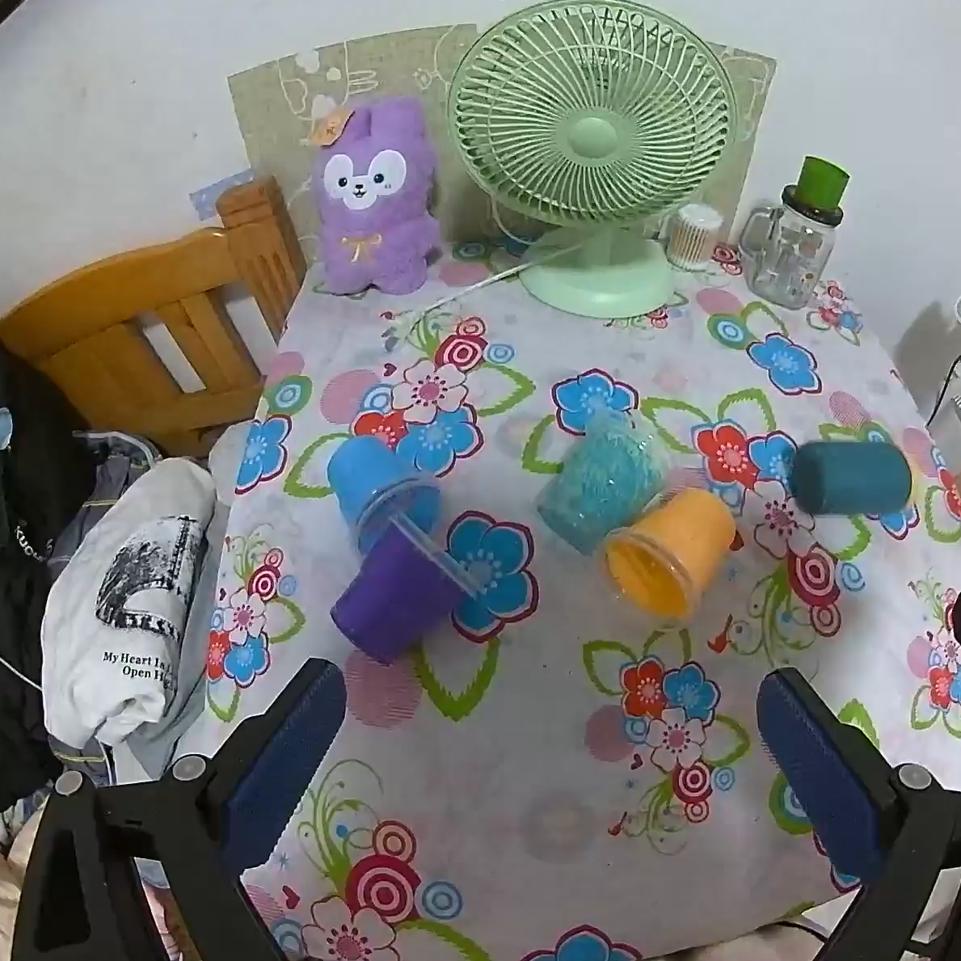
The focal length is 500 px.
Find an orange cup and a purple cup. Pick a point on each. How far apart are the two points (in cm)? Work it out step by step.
Orange cup: at (689, 535), depth ≈ 29.5 cm
Purple cup: at (406, 586), depth ≈ 28.1 cm
Gap across the image ≈ 17.1 cm
Depth gap = 29.5 - 28.1 = 1.4 cm
Distance = √(gap across the image² + depth gap²) = √(17.1² + 1.4²) = 17.2 cm
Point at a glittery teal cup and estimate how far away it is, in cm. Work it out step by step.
Location: (617, 465)
Opposite edges: (567, 457), (643, 507)
Size in pixels = √((643 - 567)² + (507 - 457)²) = 91 px
Actual size ≈ 6.1 cm
Depth = focal length · actual size / size in pixels = 500 · 6.1 / 91 = 33.5 cm
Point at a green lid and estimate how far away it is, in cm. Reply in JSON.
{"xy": [824, 181], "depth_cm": 36.2}
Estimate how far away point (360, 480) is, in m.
0.310
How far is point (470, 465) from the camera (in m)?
0.390
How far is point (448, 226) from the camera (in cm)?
52.4
